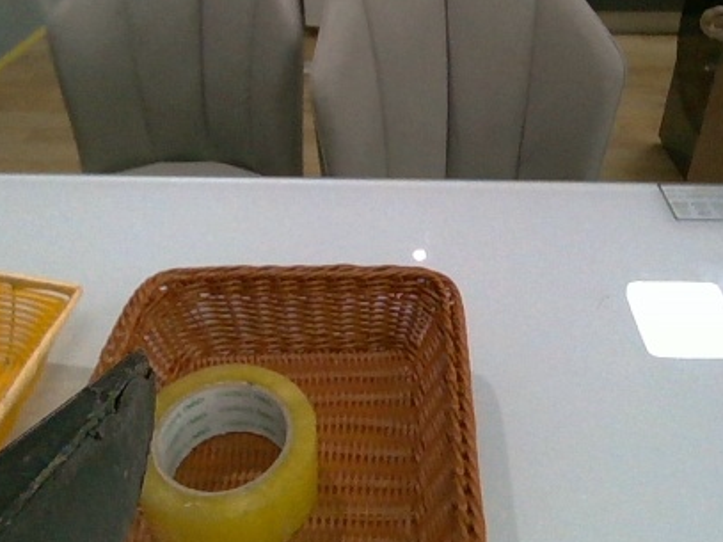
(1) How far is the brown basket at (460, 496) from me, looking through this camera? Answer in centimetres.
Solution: 39.4 cm
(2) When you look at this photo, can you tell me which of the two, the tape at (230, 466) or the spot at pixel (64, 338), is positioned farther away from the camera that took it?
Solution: The spot at pixel (64, 338)
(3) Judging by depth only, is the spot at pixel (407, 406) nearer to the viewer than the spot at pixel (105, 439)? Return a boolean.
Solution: False
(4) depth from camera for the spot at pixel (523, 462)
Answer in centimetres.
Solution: 49.5 cm
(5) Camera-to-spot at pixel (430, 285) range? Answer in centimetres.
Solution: 52.6 cm
